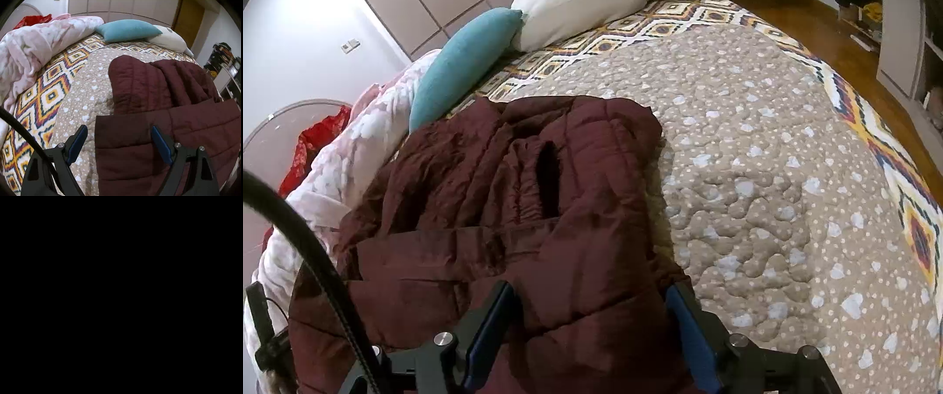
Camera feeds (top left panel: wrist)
Q1. Measure how far the spot at pixel (113, 65) and the teal pillow @ (128, 30) are from each other. Measure in cm.
A1. approx. 44.2 cm

Q2. From where this photo was taken, how far away is the teal pillow @ (128, 30) (cm)?
A2. approx. 44.4 cm

Q3. Which is closest to the camera between the spot at pixel (159, 29) and the dark maroon quilted jacket @ (158, 93)?
A3. the dark maroon quilted jacket @ (158, 93)

Q4. Range to the spot at pixel (45, 91) (cm)?
A4. approx. 22.6 cm

Q5. Is the spot at pixel (180, 154) or the spot at pixel (113, 65) the nearer one?
A5. the spot at pixel (180, 154)

Q6. What's the z-distance of the spot at pixel (49, 94) from the camera (cm)?
A6. approx. 22.1 cm

